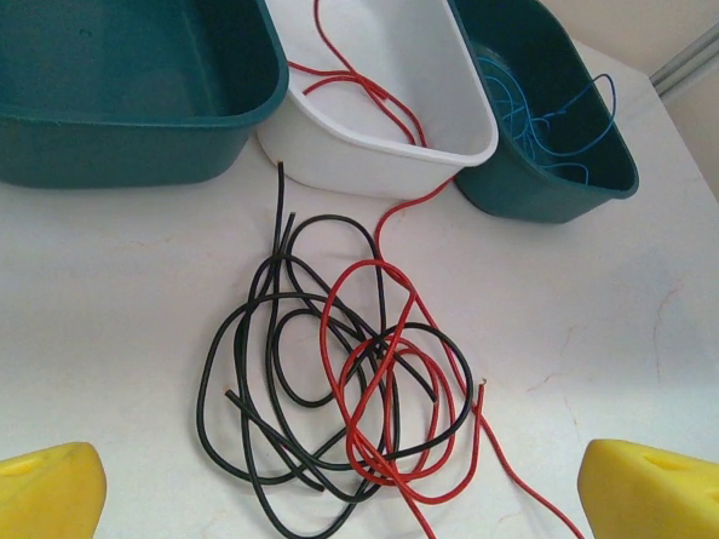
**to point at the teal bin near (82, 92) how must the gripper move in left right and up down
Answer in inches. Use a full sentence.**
Along its own axes, the gripper should go toward the teal bin near (82, 92) by 5.5 inches left and 2.2 inches up.

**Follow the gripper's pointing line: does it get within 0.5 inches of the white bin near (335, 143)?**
No

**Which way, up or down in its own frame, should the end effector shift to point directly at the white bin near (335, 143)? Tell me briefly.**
It's up.

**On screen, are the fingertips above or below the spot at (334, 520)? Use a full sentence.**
The fingertips appear above the spot at (334, 520) in the picture.

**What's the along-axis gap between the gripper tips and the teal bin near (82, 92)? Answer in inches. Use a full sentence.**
Projected onto the approach axis, the distance from the fingertips to the teal bin near (82, 92) comes to 8.2 inches.

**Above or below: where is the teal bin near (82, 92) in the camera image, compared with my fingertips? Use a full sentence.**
The teal bin near (82, 92) appears above the fingertips in the camera image.

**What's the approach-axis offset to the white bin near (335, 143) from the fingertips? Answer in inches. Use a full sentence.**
Depth-wise, along the approach, the white bin near (335, 143) lies in front of the fingers by 7.9 inches.

